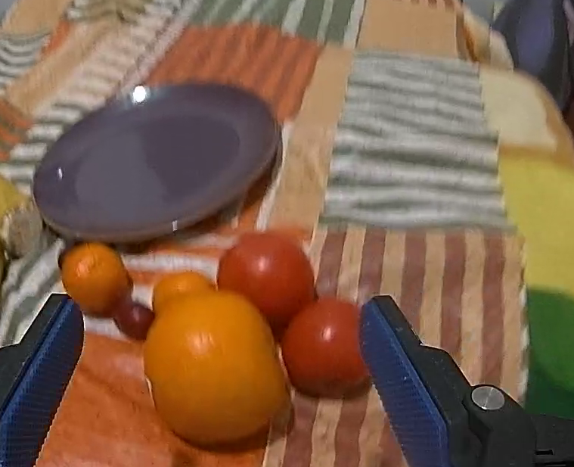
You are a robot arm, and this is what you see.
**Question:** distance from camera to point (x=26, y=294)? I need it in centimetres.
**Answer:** 25.1 centimetres.

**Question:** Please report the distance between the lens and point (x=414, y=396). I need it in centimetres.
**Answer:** 8.3 centimetres.

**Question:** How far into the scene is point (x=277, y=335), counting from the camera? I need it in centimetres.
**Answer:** 23.2 centimetres.

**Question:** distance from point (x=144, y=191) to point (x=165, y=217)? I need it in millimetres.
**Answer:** 45 millimetres.

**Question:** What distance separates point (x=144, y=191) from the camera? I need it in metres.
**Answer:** 0.321 metres.

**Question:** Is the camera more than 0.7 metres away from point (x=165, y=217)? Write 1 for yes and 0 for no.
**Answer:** 0

